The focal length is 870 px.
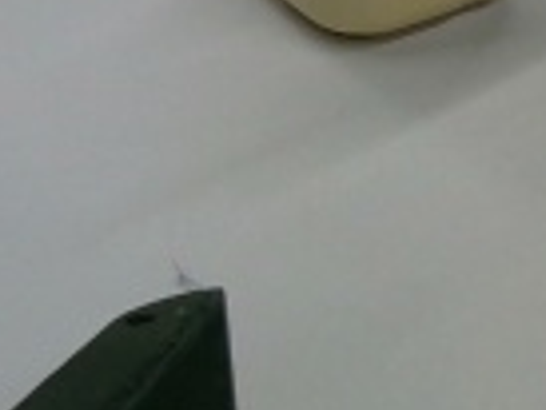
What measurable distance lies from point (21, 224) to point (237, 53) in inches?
3.52

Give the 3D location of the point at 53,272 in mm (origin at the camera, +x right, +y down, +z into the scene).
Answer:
(-49, 16, 219)

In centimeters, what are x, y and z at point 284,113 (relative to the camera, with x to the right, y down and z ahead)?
(0.5, -2.6, 26.0)

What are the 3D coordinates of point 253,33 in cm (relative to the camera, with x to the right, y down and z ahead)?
(-0.4, -5.5, 29.3)

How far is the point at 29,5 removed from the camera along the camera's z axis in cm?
30.8

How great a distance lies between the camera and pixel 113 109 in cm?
26.5

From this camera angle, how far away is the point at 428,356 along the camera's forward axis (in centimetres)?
19.1

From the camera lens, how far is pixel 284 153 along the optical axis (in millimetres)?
247

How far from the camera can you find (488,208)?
0.738 ft

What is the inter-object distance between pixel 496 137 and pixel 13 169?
0.129 metres

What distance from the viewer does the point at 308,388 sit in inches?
7.37

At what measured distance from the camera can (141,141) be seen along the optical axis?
0.832ft

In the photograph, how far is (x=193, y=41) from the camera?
0.952ft

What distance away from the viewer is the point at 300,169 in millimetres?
242

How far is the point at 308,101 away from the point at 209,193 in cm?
4.7

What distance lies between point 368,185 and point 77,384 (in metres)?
0.160

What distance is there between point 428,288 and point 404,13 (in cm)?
10.5
